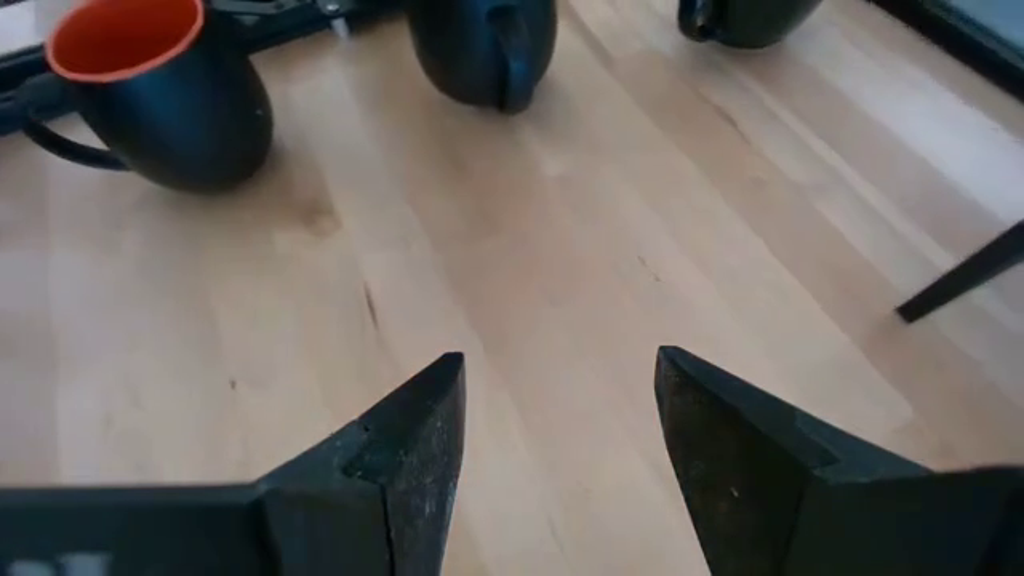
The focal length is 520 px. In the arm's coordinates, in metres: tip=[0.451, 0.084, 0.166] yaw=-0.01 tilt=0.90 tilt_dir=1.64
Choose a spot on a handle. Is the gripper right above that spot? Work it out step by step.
Handle: pixel (69, 149)
Spot straight below the gripper: (569, 505)
Error right in the image ≈ -0.311 m
Error up in the image ≈ 0.208 m
Image right, in the arm's axes = (cos(yaw), sin(yaw)) = (cos(-0.01), sin(-0.01)) = (1.000, -0.010)
Image up, in the arm's axes = (-sin(yaw), cos(yaw)) = (0.010, 1.000)
Move = error right × image right + error up × image up = -0.311 × (1.000, -0.010) + 0.208 × (0.010, 1.000) = (-0.309, 0.211) m
Goal = tip + move = (0.451, 0.084) + (-0.309, 0.211) = (0.142, 0.295) m
Length of the move = √((-0.309)² + 0.211²) = 0.374 m
Lined up (within 0.02 m)? 0.374 ≥ 0.02, so no
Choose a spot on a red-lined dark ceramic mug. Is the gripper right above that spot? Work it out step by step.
Red-lined dark ceramic mug: pixel (157, 79)
Spot straight below the gripper: (569, 505)
Error right in the image ≈ -0.212 m
Error up in the image ≈ 0.202 m
Image right, in the arm's axes = (cos(yaw), sin(yaw)) = (cos(-0.01), sin(-0.01)) = (1.000, -0.010)
Image up, in the arm's axes = (-sin(yaw), cos(yaw)) = (0.010, 1.000)
Move = error right × image right + error up × image up = -0.212 × (1.000, -0.010) + 0.202 × (0.010, 1.000) = (-0.210, 0.204) m
Goal = tip + move = (0.451, 0.084) + (-0.210, 0.204) = (0.241, 0.288) m
Length of the move = √((-0.210)² + 0.204²) = 0.293 m
Lined up (within 0.02 m)? 0.293 ≥ 0.02, so no
